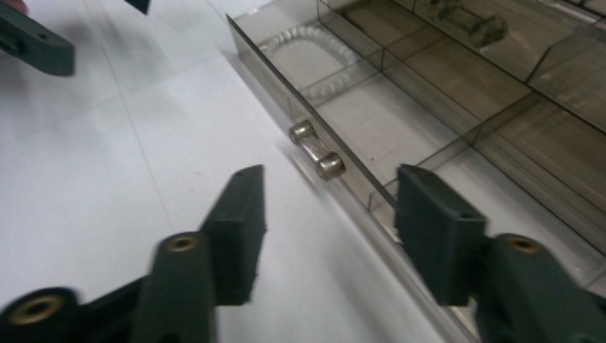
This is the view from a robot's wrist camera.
1. How far apart, point to point, are point (145, 273) and point (378, 66)? Give it in centimetres. Answer in JSON.
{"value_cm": 17.8}
2. What distance is there between point (583, 237) and point (266, 155)? Give it in centimetres. Answer in JSON.
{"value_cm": 15.0}
3. Check whether the distance from the camera to point (225, 272) is below 10 cm. Answer in JSON.
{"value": true}
4. Distance of point (300, 212) relative to point (225, 272)? Give it in centimetres. Answer in JSON.
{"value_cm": 8.0}
5. Looking from the camera, how much further away is point (433, 150) than point (145, 273)? Give it in centimetres. Answer in JSON.
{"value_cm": 2.2}
6. Let me know the depth of point (583, 237). Give it in centimetres. Answer in JSON.
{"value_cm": 13.1}
7. What's the additional depth of point (378, 66) compared with point (300, 212)? Give it in centimetres. Answer in JSON.
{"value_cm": 5.1}
